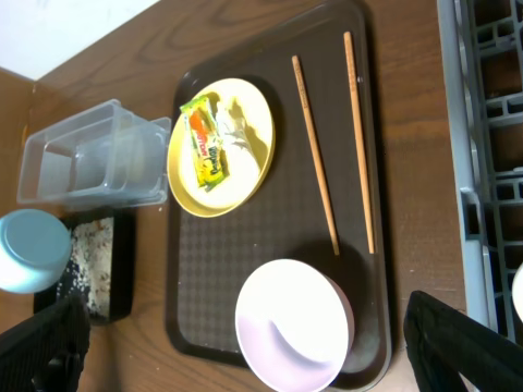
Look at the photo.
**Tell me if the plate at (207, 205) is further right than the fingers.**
No

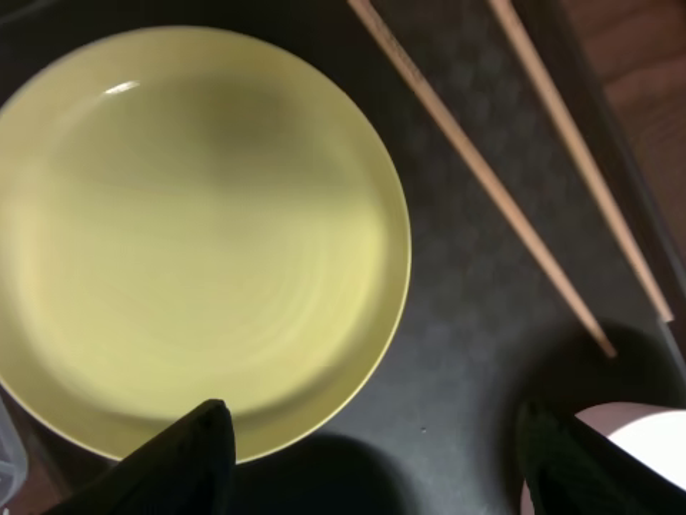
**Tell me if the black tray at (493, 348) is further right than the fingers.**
Yes

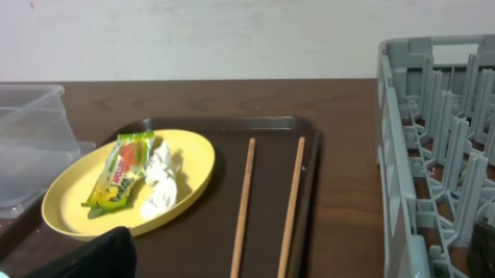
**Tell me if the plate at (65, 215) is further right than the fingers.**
No

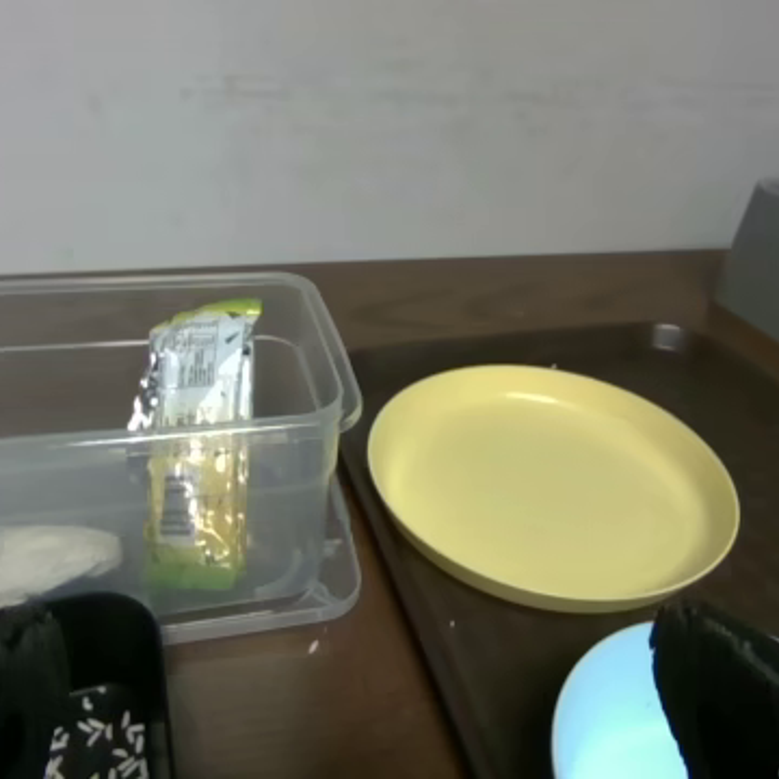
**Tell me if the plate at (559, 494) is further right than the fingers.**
Yes

